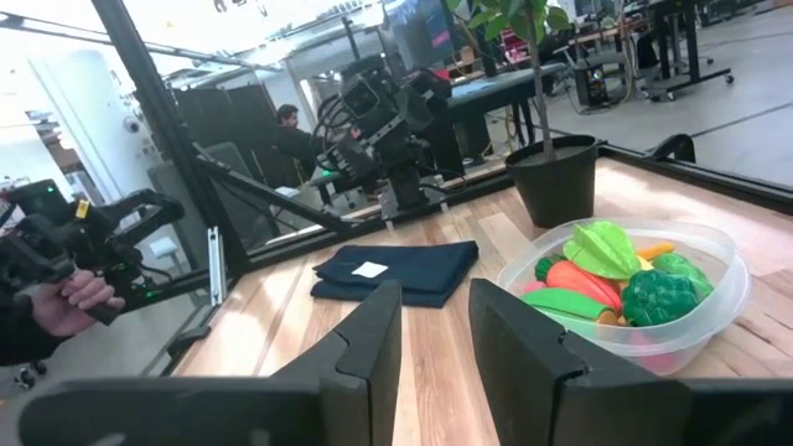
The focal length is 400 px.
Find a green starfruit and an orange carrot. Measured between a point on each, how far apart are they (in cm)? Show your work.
Green starfruit: pixel (605, 248), depth ~ 33.6 cm
Orange carrot: pixel (580, 284), depth ~ 34.5 cm
Difference in the image plane ~ 3.6 cm
Depth difference = 34.5 - 33.6 = 0.9 cm
Straight-line distance = sqrt(difference in the image plane**2 + depth difference**2) = sqrt(3.6**2 + 0.9**2) = 3.7 cm
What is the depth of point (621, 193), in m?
0.577
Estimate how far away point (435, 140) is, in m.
1.151
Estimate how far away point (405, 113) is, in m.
0.549
